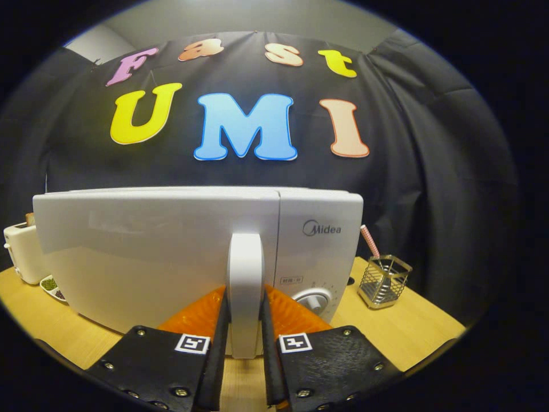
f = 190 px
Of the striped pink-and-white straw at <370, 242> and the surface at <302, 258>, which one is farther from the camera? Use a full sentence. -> Comparing how far the surface at <302, 258> and the striped pink-and-white straw at <370, 242> are from the camera, the farther is the striped pink-and-white straw at <370, 242>.
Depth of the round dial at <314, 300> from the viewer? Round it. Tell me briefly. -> The round dial at <314, 300> sits 13 centimetres from the camera.
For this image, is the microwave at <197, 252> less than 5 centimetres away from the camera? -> No.
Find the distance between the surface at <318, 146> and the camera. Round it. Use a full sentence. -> The surface at <318, 146> lies at roughly 59 centimetres from the camera.
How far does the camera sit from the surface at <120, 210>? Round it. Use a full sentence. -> The estimated depth of the surface at <120, 210> from the camera is 10 centimetres.
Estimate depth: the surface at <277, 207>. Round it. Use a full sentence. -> The camera is separated from the surface at <277, 207> by 12 centimetres.
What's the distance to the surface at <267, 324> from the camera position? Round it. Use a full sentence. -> The surface at <267, 324> lies at roughly 8 centimetres from the camera.
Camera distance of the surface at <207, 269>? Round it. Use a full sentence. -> Relative to the camera, the surface at <207, 269> sits at a depth of 12 centimetres.
